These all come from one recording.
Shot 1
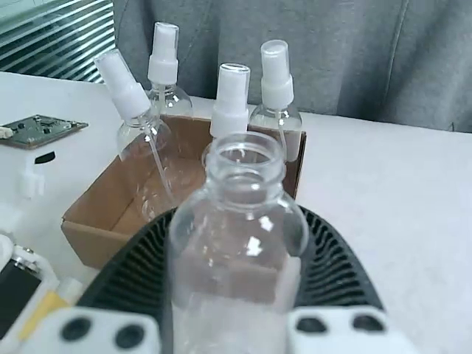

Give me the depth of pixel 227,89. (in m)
0.184
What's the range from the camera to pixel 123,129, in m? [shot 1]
0.230
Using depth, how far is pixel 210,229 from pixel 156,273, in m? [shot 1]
0.023
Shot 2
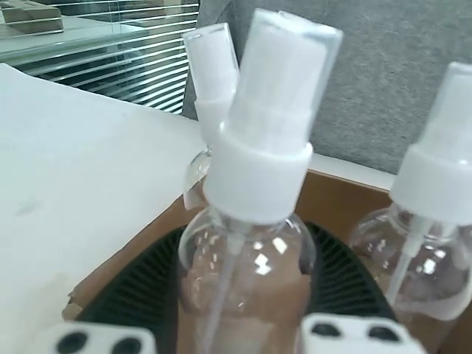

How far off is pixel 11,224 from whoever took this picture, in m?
0.240
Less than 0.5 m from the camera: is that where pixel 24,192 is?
yes
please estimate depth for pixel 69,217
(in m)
0.252
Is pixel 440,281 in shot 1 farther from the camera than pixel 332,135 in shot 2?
no
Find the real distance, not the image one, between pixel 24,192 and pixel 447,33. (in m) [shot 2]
0.366
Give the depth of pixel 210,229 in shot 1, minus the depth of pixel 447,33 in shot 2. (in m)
-0.156
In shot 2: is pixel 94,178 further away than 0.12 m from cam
yes
